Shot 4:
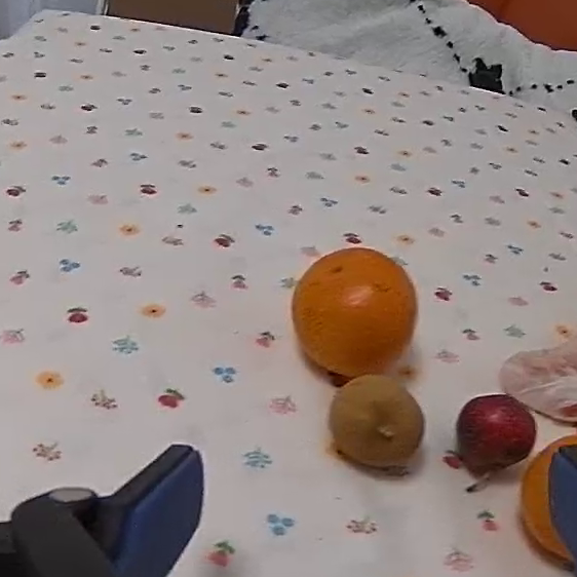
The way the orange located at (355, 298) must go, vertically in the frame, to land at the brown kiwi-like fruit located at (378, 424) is down.
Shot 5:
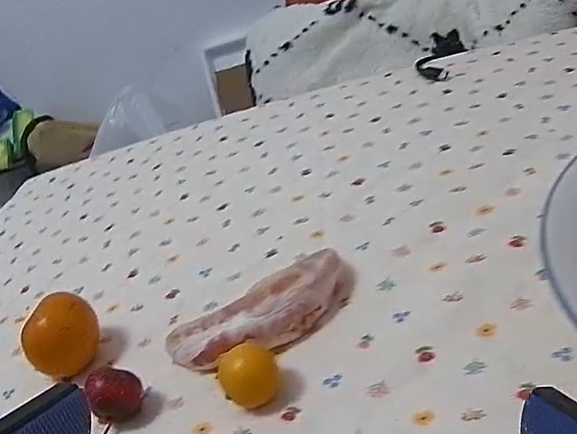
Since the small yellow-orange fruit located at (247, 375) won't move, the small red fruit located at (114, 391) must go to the right in the image to meet it.
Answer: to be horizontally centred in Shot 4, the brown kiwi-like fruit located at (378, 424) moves left.
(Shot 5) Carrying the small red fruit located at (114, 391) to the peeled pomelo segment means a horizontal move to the right in the frame.
